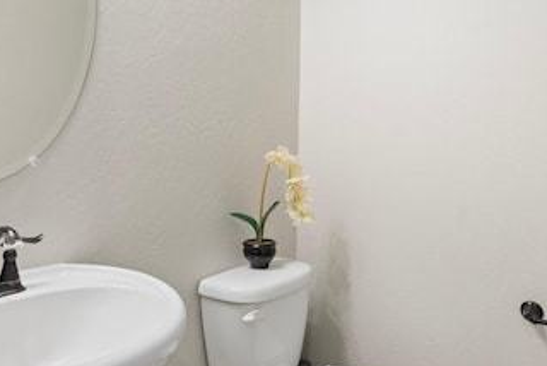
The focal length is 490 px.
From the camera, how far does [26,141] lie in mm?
1009

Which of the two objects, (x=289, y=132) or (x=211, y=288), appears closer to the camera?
(x=211, y=288)

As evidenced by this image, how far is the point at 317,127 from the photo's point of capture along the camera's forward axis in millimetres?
1762

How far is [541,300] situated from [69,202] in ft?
4.07

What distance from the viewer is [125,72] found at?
1.19 metres

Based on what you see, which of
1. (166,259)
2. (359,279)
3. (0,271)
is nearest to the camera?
(0,271)

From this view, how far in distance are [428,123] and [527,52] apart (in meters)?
0.33

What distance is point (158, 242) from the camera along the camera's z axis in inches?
50.9

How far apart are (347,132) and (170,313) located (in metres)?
1.02

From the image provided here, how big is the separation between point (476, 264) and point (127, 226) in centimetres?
99

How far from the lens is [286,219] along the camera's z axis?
177cm

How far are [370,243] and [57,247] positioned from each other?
99 centimetres

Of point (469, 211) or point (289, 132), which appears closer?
point (469, 211)

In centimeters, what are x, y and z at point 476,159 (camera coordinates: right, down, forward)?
(58, -7, 146)

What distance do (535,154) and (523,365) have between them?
574 mm

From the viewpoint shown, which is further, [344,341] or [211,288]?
[344,341]

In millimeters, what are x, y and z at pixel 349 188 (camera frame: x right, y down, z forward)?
(254, 15, 1697)

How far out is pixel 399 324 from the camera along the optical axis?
1.63 metres

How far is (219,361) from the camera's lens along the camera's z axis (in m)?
1.42

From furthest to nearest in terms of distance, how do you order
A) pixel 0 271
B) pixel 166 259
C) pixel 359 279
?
pixel 359 279, pixel 166 259, pixel 0 271

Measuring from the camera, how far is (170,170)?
4.32 ft

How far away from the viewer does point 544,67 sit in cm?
134

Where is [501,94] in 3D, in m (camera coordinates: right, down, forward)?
(0.64, -0.25, 1.41)
